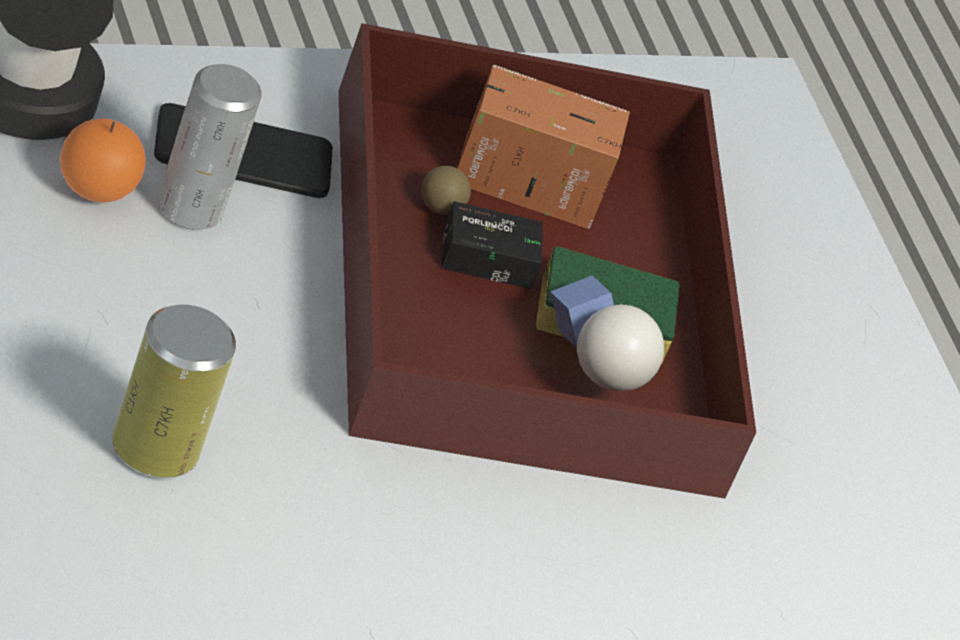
- lens-to-can seen at (173,391) distance: 277 cm
- the ball seen at (444,189) distance from viewpoint: 311 cm
- camera range to point (335,70): 323 cm
- measured depth of the box seen at (492,245): 308 cm
- Euclidean distance the ball seen at (444,189) to the can seen at (173,391): 41 cm
- point (667,123) camera depth: 325 cm
- est. distance the box seen at (492,245) to point (648,123): 24 cm
- depth reading for point (170,447): 281 cm
